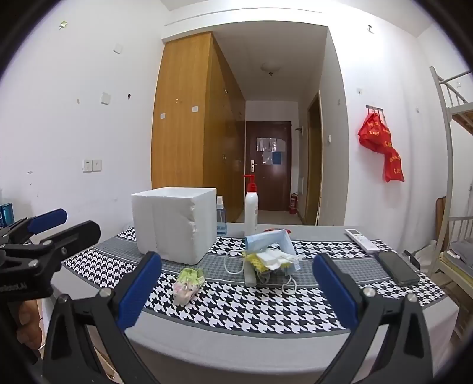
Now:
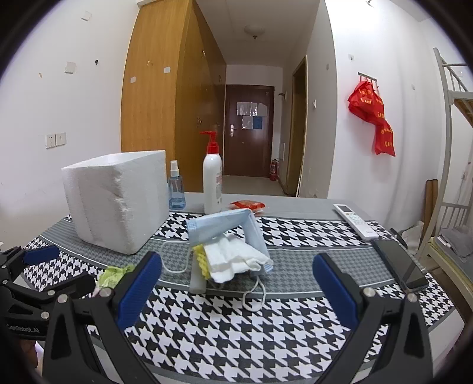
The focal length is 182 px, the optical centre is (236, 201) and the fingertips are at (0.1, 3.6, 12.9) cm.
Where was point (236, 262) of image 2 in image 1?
[281, 259]
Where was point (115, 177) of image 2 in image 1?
[191, 206]
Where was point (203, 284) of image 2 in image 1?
[254, 279]
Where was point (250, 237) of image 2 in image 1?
[285, 249]
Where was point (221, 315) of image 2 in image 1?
[268, 297]
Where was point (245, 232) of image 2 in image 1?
[282, 246]
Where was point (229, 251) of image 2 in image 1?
[275, 254]
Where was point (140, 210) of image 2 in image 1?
[202, 232]
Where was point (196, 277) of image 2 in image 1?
[249, 275]
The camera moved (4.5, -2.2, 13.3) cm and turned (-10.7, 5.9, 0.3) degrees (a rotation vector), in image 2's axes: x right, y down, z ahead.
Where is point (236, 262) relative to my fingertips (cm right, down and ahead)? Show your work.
Same point in image 1: (281, 259)
Lens distortion: too large to triangulate
Estimated depth ≈ 17.8 cm
Right of the camera ≈ 0.0 cm
Down from the camera ≈ 6.3 cm
From the fingertips = (right, down, depth) − fingertips = (0.0, 6.3, 17.8) − (0.1, 3.6, 12.9) = (-0.1, 2.7, 4.9) cm
Is that point where the fingertips would close? no
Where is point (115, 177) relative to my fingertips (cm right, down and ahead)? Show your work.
Same point in image 1: (191, 206)
Lens distortion: too large to triangulate
Estimated depth ≈ 22.2 cm
Right of the camera ≈ -17.8 cm
Down from the camera ≈ -3.5 cm
From the fingertips = (right, down, depth) − fingertips = (-17.8, -3.5, 22.2) − (0.1, 3.6, 12.9) = (-17.9, -7.1, 9.3) cm
Is that point where the fingertips would close? no
